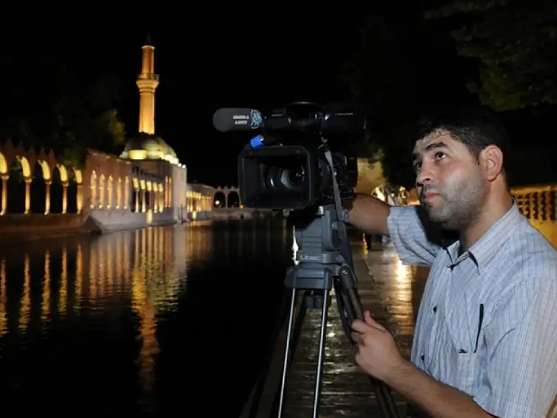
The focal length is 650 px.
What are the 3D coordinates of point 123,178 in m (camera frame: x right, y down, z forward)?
(-10.72, -2.14, 45.10)

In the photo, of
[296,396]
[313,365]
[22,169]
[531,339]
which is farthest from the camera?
[22,169]

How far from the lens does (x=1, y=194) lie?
94.1 ft

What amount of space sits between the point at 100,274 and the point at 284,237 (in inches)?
624

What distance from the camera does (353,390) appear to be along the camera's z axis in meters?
4.88

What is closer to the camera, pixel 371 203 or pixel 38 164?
pixel 371 203

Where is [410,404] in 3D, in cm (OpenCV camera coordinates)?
(37, 55, 180)

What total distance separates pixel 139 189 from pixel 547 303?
50.5 m

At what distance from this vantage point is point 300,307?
9.34 feet

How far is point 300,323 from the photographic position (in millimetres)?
2780

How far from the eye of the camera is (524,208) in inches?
404

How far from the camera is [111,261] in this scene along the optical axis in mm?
16911

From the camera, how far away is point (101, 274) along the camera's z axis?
44.4 ft

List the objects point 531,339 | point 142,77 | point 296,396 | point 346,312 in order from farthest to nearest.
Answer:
point 142,77
point 296,396
point 346,312
point 531,339

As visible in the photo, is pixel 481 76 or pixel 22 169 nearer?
pixel 481 76

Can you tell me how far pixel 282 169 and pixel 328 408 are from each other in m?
2.59

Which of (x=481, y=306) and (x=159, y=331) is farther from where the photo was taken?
(x=159, y=331)

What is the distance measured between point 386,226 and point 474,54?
6.37 m

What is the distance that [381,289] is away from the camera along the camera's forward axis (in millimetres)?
10625

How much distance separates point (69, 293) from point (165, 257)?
24.7 ft

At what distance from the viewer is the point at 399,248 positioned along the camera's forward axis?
2.47 m

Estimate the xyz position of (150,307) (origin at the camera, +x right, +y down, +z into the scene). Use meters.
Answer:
(-1.83, 1.42, 9.32)

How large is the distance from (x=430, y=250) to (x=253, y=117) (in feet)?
2.63
